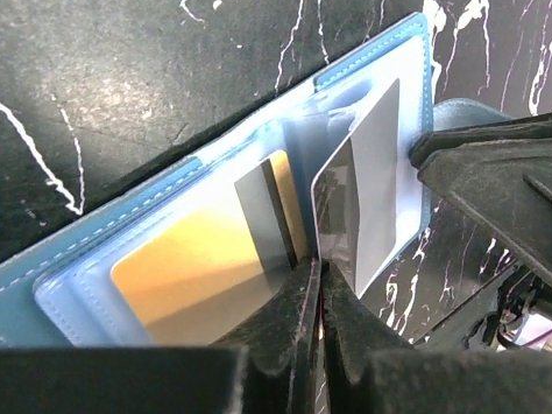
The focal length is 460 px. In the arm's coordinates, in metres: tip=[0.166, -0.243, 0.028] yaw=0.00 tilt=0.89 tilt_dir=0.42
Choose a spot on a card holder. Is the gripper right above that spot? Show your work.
Card holder: pixel (52, 296)
Where the gripper would land: (288, 252)
Error right in the image ≈ -0.072 m
Error up in the image ≈ 0.032 m (measured in the arm's xy plane; from this camera angle, the point appears below the landing spot)
Image right, in the arm's axes = (cos(yaw), sin(yaw)) = (cos(0.00), sin(0.00)) = (1.000, 0.000)
Image up, in the arm's axes = (-sin(yaw), cos(yaw)) = (0.000, 1.000)
Move = error right · image right + error up · image up = -0.072 · (1.000, 0.000) + 0.032 · (0.000, 1.000) = (-0.072, 0.032) m
New position = tip + move = (0.166, -0.243) + (-0.072, 0.032) = (0.094, -0.211) m
Distance to move = √((-0.072)² + 0.032²) = 0.079 m
Lined up (within 0.02 m)? 0.079 ≥ 0.02, so no
